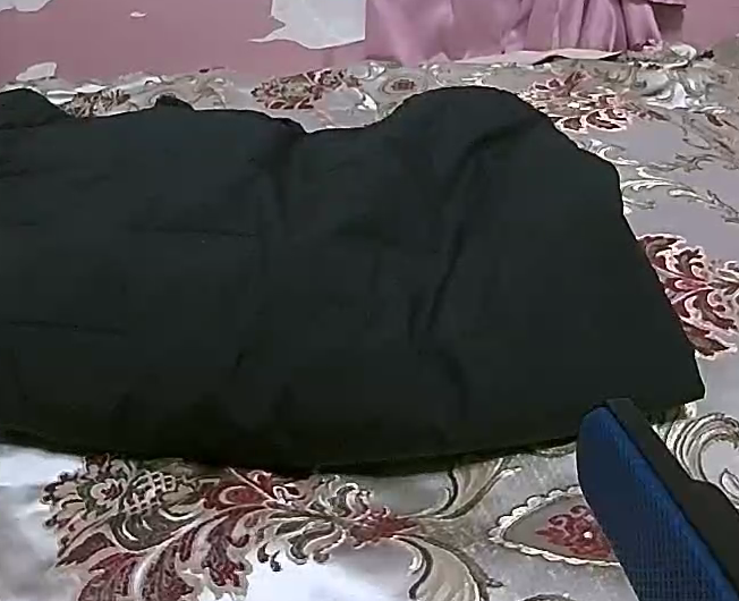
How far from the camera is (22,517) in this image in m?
0.33

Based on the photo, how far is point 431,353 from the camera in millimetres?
322

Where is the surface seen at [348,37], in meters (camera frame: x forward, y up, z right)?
(1.474, 0.578, -0.038)

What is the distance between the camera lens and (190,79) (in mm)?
1291

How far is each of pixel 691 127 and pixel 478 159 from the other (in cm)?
49.8

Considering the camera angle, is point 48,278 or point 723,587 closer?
point 723,587

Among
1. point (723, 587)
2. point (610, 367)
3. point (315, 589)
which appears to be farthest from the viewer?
point (610, 367)

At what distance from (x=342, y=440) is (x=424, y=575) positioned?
8.3 cm

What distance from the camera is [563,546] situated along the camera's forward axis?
271 millimetres

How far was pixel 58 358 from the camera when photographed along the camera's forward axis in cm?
32.7

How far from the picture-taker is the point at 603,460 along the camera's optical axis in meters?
0.10

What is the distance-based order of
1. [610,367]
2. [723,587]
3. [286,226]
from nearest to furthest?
[723,587], [610,367], [286,226]

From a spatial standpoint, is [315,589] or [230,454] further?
[230,454]

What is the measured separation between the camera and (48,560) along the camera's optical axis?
30.4 cm

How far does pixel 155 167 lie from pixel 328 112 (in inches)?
27.33

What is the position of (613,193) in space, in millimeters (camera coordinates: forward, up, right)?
(353, 53, 131)

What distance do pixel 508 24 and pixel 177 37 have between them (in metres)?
0.76

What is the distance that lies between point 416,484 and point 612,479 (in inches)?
9.79

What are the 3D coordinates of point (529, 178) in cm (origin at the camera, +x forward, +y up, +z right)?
(39.7, 6.9, 9.5)

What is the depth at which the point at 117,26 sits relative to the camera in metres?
1.51

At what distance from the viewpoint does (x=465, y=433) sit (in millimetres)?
315

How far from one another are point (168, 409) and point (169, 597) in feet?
0.30
